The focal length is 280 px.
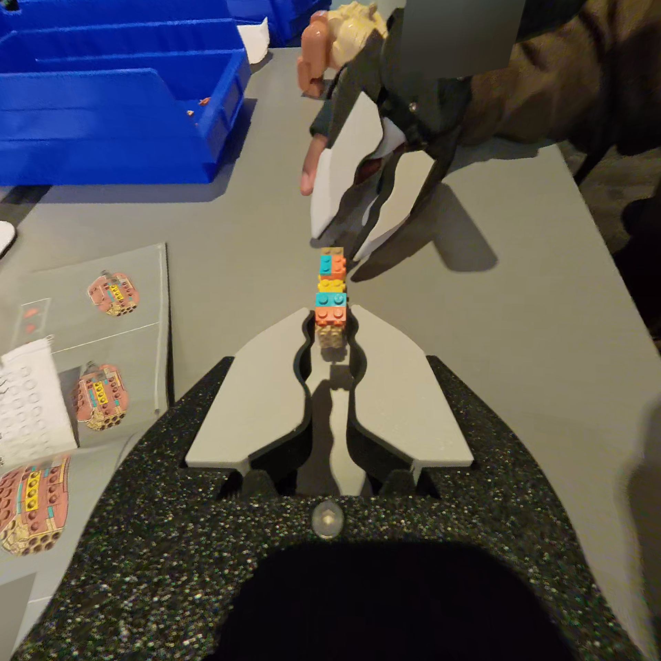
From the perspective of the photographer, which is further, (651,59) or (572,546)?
(651,59)

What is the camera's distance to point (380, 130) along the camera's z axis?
18.7 centimetres

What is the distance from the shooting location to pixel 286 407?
0.076m

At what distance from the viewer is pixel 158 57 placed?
357 millimetres

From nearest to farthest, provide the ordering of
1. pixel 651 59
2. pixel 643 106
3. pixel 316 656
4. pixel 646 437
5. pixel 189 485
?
pixel 316 656 → pixel 189 485 → pixel 646 437 → pixel 651 59 → pixel 643 106

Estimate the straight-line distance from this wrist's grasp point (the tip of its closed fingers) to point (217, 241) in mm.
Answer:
179

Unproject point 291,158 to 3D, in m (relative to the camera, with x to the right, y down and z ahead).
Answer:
(-0.045, -0.201, 0.323)

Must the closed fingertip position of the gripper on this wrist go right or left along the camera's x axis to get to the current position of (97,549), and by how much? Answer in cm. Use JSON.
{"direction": "left", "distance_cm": 4.1}

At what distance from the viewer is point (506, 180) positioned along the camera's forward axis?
286mm

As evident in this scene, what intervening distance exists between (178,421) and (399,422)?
5.7 cm

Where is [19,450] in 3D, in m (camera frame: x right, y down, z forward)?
(-0.188, 0.073, 0.168)

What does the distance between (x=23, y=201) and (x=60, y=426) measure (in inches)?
11.92

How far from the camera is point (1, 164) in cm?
29.7

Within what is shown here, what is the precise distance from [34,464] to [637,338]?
1.253 ft

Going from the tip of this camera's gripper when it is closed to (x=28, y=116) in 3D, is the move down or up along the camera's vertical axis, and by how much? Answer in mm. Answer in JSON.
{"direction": "up", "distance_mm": 182}

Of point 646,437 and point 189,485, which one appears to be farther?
point 646,437

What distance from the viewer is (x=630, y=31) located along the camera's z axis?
0.239m

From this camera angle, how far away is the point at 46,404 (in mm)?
172

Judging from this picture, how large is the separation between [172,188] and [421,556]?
0.378 m

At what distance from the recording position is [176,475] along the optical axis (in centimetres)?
6.0

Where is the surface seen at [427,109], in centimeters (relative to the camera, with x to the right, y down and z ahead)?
(6.7, -15.1, 19.0)

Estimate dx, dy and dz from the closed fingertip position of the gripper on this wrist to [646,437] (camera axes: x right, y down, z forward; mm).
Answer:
(192, 74, 24)

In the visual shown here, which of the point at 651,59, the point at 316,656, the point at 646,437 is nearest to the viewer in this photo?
the point at 316,656

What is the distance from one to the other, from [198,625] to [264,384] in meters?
0.052

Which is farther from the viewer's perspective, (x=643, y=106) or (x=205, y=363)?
(x=643, y=106)

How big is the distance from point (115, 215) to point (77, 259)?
62 mm

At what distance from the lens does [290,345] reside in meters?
0.100
